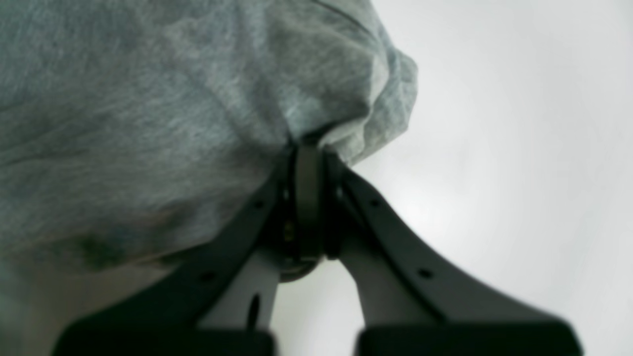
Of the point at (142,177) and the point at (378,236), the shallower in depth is the point at (378,236).
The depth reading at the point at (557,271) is nine inches.
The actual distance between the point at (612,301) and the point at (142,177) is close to fifteen inches.
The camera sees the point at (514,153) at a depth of eight inches.
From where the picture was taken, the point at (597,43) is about nine inches away.
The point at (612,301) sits nine inches from the camera.
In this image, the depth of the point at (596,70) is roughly nine inches.
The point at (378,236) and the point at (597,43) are twelve inches apart.
